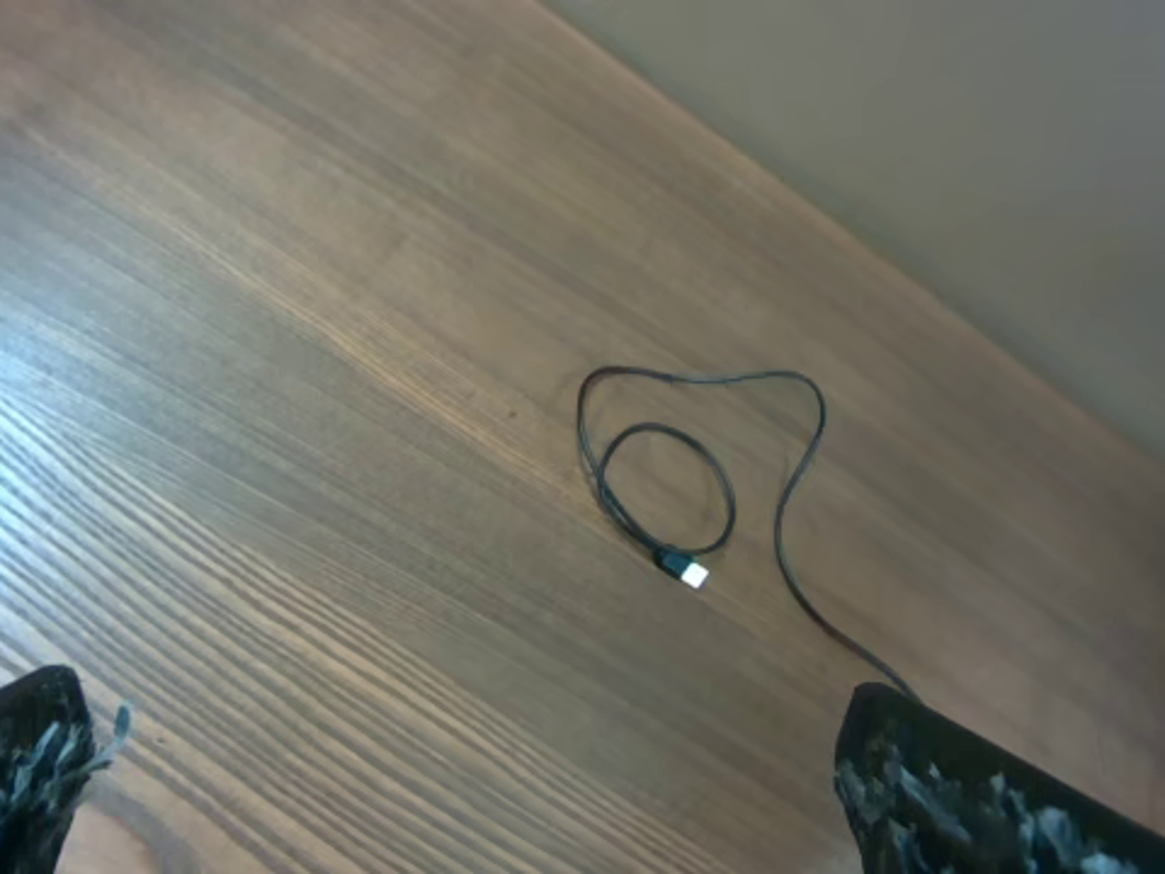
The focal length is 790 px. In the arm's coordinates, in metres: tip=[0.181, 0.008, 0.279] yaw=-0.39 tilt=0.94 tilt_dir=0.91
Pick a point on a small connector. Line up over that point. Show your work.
Small connector: pixel (675, 562)
Going straight down, the gripper lands at: (238, 774)
Error right in the image ≈ 0.240 m
Error up in the image ≈ 0.124 m
Image right, in the arm's axes = (cos(yaw), sin(yaw)) = (cos(-0.39), sin(-0.39)) = (0.925, -0.380)
Image up, in the arm's axes = (-sin(yaw), cos(yaw)) = (0.380, 0.925)
Move = error right * image right + error up * image up = 0.240 * (0.925, -0.380) + 0.124 * (0.380, 0.925) = (0.269, 0.024) m
Goal = tip + move = (0.181, 0.008) + (0.269, 0.024) = (0.450, 0.032) m
Length of the move = sqrt(0.269^2 + 0.024^2) = 0.270 m
Lined up to begin with (within 0.02 m)? 0.270 >= 0.02, so no
